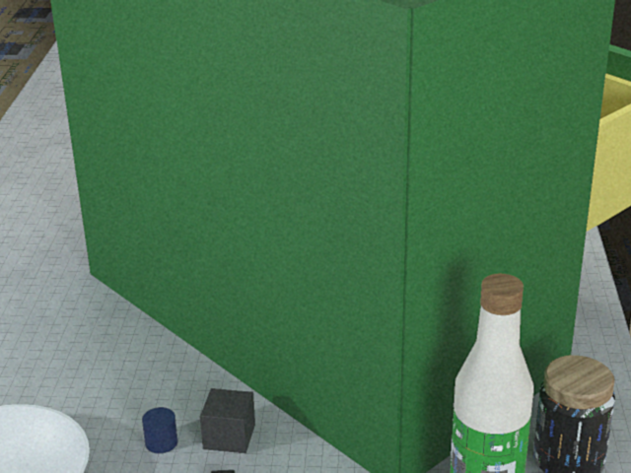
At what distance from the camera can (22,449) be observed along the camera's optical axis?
3.318 feet

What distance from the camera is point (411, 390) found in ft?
3.012

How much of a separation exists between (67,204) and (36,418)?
44.3 cm

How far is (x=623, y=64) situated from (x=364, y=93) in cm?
37.4

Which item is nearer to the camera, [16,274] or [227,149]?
[227,149]

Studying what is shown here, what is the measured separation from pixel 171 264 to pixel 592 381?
42.7 centimetres

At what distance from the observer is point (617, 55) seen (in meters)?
1.071

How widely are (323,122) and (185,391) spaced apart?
0.356 meters

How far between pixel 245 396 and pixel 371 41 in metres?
0.379

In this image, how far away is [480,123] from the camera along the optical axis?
844 mm

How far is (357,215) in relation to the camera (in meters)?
0.865

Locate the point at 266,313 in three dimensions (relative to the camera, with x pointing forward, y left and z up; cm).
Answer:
(101.8, 4.4, -7.0)

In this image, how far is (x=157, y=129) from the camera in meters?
1.043

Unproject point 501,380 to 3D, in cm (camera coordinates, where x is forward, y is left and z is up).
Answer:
(83.8, -13.9, -10.8)

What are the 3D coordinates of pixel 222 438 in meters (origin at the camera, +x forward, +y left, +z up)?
(1.004, 0.083, -0.179)

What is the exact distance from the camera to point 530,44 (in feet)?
2.790

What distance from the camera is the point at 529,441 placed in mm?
1016

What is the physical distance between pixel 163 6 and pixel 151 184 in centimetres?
19.7

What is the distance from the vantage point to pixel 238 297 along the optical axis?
1.045 meters

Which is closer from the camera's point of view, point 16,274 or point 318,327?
point 318,327
